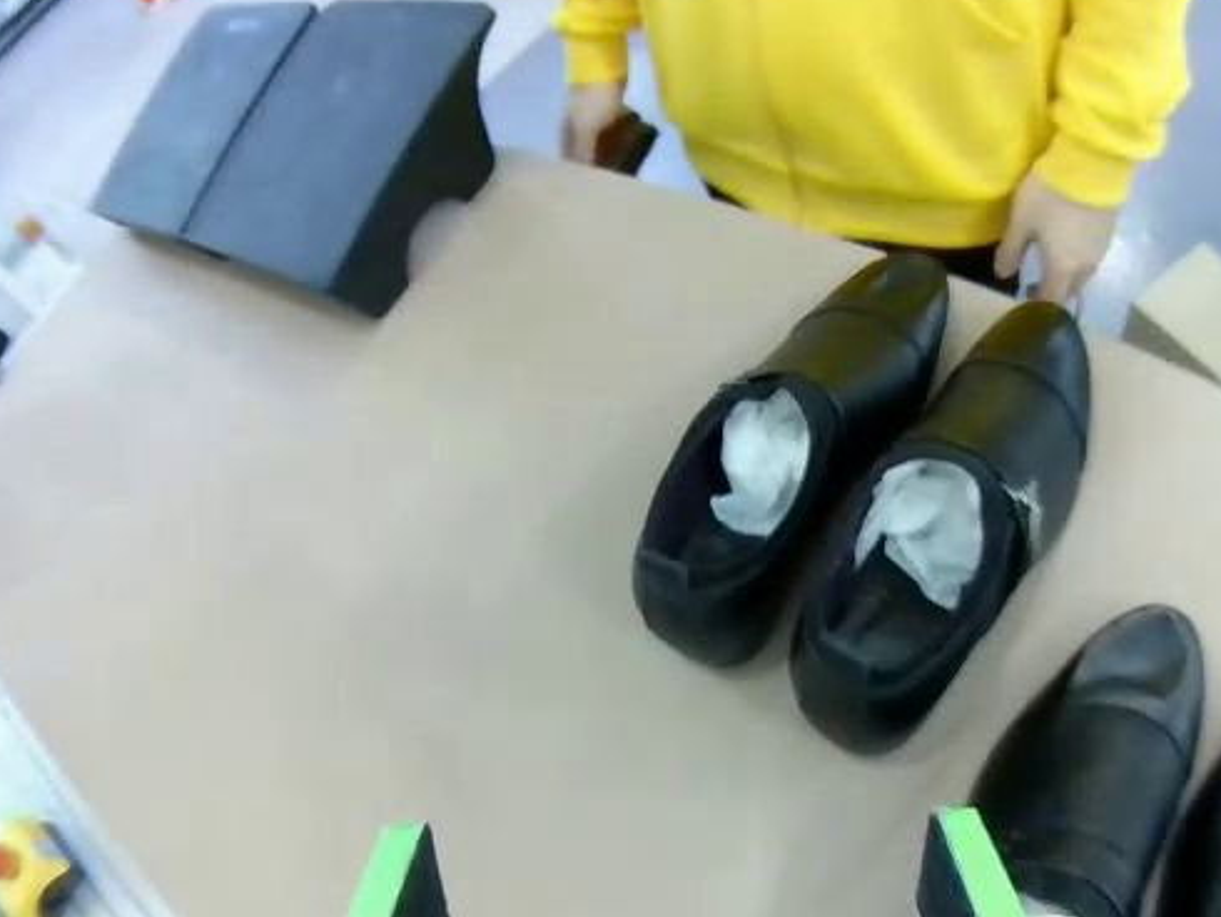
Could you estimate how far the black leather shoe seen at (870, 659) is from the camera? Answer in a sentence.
I'd say 346 mm.

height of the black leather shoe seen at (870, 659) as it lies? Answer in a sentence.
It's 98 mm tall.

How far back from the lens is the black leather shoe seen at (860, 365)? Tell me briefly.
438 mm.

